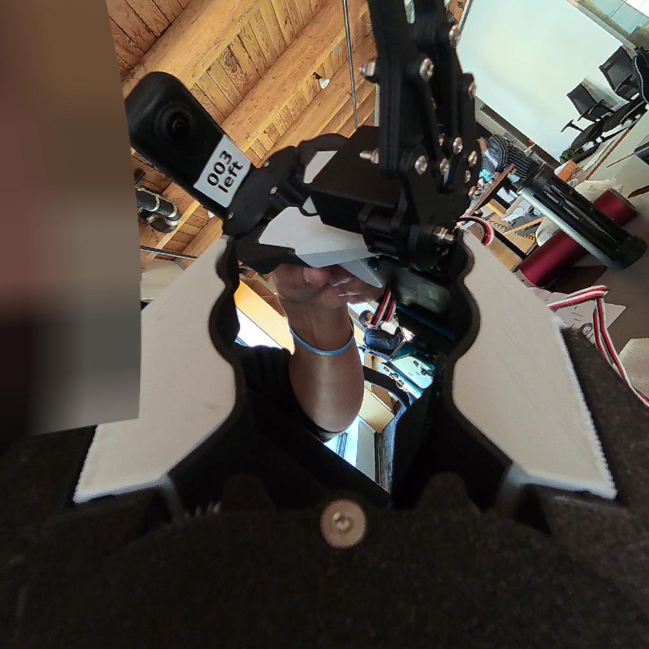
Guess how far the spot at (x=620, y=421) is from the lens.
6.9 centimeters
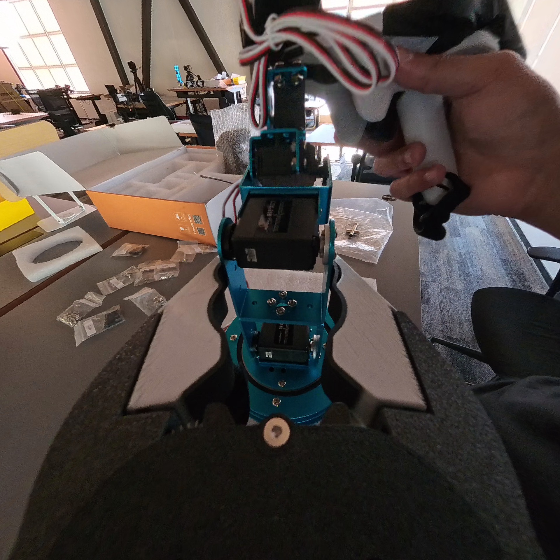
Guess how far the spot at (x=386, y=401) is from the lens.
6.2 centimeters
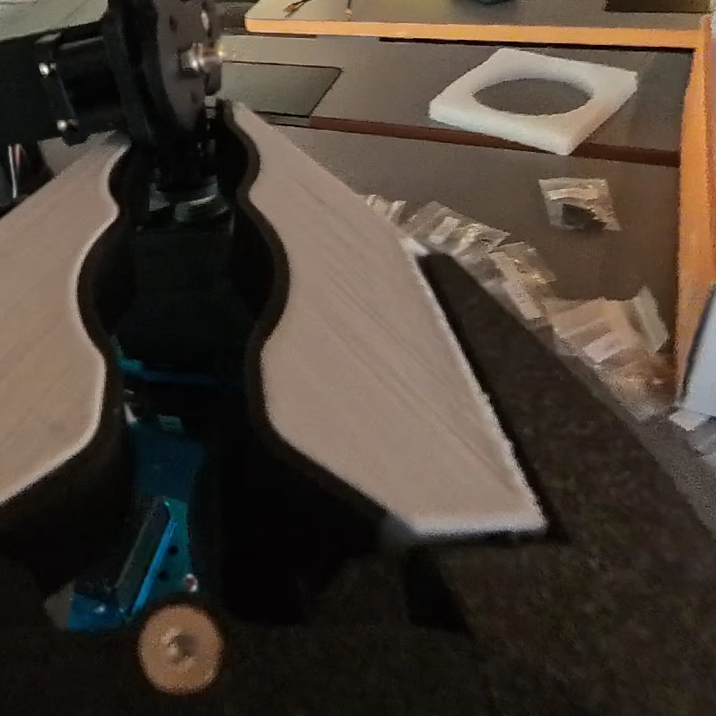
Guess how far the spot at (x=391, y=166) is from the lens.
57.8 centimeters
